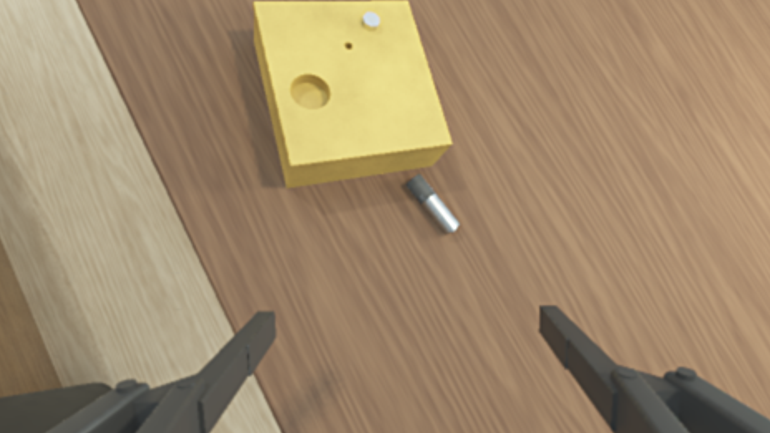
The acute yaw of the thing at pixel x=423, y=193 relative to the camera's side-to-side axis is 50°.
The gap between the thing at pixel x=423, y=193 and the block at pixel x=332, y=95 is 0.3 inches.
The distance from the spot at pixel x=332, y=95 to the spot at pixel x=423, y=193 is 3.8 inches.
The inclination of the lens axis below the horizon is 68°.
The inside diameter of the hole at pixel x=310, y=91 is 1.1 inches.
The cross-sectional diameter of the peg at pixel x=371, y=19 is 0.5 inches.
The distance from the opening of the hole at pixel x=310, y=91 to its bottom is 0.5 inches.
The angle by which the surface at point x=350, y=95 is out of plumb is 90°.
